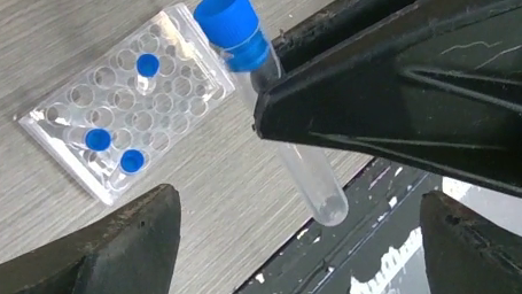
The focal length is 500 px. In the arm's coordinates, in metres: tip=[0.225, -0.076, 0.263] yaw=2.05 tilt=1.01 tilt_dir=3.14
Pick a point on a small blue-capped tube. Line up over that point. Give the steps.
Small blue-capped tube: at (226, 17)
Where the gripper would land: (125, 160)
Offset right in the picture ≈ -0.038 m (measured in the arm's xy plane; from this camera angle, the point appears right of the landing spot)
Offset up in the picture ≈ 0.044 m
Picture right, in the arm's axes = (cos(yaw), sin(yaw)) = (cos(2.05), sin(2.05)) = (-0.461, 0.887)
Picture up, in the arm's axes = (-sin(yaw), cos(yaw)) = (-0.887, -0.461)
Move = offset right × picture right + offset up × picture up = -0.038 × (-0.461, 0.887) + 0.044 × (-0.887, -0.461) = (-0.022, -0.054) m
New position = tip + move = (0.225, -0.076) + (-0.022, -0.054) = (0.203, -0.130) m
Distance to move = √((-0.022)² + (-0.054)²) = 0.058 m
Already lined up (within 0.02 m)? 0.058 ≥ 0.02, so no
